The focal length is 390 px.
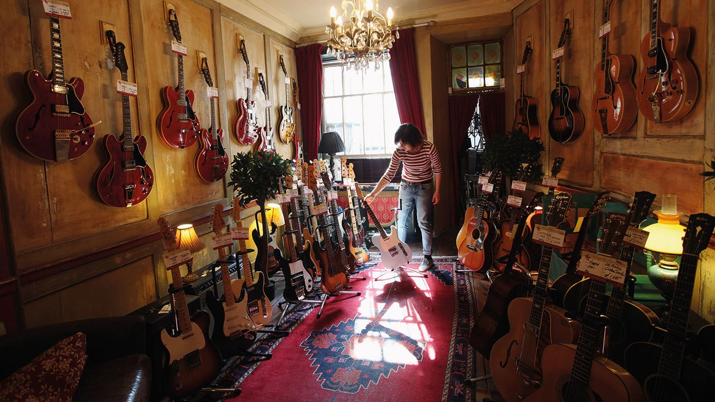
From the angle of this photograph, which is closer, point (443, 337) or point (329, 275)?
point (443, 337)

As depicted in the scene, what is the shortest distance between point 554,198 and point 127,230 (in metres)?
3.00

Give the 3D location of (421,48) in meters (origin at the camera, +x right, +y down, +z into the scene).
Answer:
(0.93, -2.22, 5.71)

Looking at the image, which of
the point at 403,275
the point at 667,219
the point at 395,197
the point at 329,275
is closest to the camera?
the point at 667,219

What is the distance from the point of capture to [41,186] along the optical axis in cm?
246

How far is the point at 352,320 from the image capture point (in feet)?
11.2

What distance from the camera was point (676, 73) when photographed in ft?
7.44

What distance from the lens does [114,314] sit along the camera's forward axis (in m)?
2.92

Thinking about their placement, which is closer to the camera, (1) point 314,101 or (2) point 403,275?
(2) point 403,275

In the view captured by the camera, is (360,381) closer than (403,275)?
Yes

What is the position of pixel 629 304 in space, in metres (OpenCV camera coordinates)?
(1.25, 0.48, 1.80)

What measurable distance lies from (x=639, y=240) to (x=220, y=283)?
3.18m

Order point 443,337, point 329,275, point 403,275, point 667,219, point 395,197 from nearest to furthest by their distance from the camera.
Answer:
point 667,219 → point 443,337 → point 329,275 → point 403,275 → point 395,197

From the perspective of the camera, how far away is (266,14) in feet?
16.4

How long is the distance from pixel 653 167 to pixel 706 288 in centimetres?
87

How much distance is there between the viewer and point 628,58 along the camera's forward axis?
287 cm

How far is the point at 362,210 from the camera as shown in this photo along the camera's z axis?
5.60 m

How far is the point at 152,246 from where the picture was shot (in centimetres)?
324

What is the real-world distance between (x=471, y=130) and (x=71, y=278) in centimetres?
546

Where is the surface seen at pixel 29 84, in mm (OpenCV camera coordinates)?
(-1905, -677, 2289)

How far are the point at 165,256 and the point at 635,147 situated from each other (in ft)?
11.0

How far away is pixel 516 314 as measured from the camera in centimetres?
206

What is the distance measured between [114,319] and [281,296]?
204 cm
